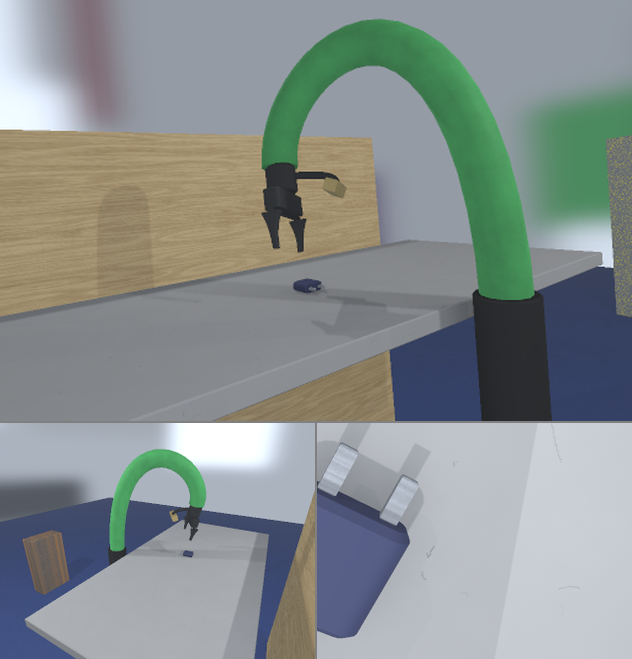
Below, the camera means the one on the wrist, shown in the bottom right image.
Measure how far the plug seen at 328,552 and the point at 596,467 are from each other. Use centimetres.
10.1 cm
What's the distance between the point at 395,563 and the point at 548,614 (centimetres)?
7.2 cm
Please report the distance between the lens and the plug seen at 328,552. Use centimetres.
17.1 cm
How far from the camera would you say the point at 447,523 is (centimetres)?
19.5 cm
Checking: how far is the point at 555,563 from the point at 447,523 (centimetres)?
4.7 cm
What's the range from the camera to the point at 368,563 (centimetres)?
17.5 cm
